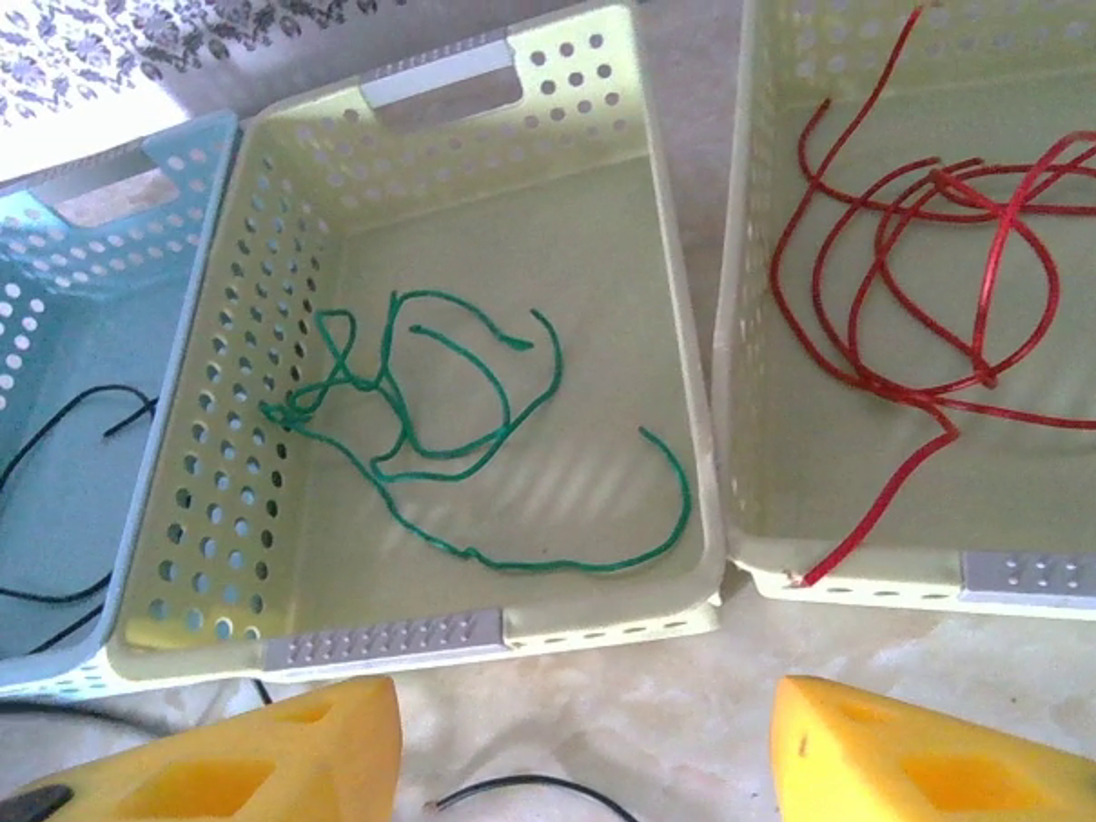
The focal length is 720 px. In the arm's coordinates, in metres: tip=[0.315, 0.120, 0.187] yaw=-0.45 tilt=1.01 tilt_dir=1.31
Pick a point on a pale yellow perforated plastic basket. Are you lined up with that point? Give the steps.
Pale yellow perforated plastic basket: at (276, 570)
Going straight down, the gripper lands at: (736, 798)
Gap right in the picture: about -0.189 m
Gap up in the picture: about 0.095 m
Picture right, in the arm's axes = (cos(yaw), sin(yaw)) = (cos(-0.45), sin(-0.45)) = (0.900, -0.435)
Picture up, in the arm's axes = (-sin(yaw), cos(yaw)) = (0.435, 0.900)
Move = gap right * picture right + gap up * picture up = -0.189 * (0.900, -0.435) + 0.095 * (0.435, 0.900) = (-0.129, 0.168) m
Goal = tip + move = (0.315, 0.120) + (-0.129, 0.168) = (0.186, 0.288) m
Length of the move = sqrt((-0.129)^2 + 0.168^2) = 0.212 m
Lined up (within 0.02 m)? 0.212 >= 0.02, so no
